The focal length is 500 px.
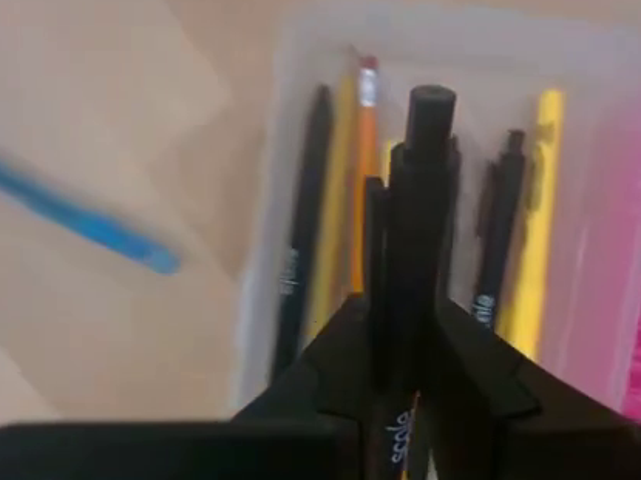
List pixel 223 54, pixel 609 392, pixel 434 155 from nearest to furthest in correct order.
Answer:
pixel 434 155 < pixel 609 392 < pixel 223 54

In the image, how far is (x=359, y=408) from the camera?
6.1 centimetres

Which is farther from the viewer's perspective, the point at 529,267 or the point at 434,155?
the point at 529,267

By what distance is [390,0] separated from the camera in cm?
19.1

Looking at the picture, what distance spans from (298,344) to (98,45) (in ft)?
0.460

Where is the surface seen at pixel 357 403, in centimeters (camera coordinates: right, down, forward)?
(0.5, 2.0, 6.1)

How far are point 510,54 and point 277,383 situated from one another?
170 mm

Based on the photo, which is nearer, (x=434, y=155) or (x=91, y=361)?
(x=434, y=155)

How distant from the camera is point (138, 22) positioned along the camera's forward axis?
195 millimetres

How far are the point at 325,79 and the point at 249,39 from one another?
0.033 metres

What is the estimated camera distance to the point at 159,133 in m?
0.198

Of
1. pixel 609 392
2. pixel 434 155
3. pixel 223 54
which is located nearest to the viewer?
pixel 434 155

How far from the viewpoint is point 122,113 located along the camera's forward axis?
198 mm

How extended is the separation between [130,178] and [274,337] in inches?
3.34

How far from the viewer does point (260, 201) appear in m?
0.200

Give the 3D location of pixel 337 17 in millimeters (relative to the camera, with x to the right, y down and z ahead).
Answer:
(7, -87, 193)

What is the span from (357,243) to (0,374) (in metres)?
0.154

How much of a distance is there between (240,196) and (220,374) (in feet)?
0.237

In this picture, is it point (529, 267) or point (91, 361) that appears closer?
point (529, 267)

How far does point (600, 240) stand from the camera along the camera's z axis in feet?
0.614

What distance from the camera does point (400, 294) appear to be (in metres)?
0.086

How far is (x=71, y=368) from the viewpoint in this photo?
20.7 centimetres

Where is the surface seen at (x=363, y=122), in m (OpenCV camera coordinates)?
(0.017, -0.045, 0.189)
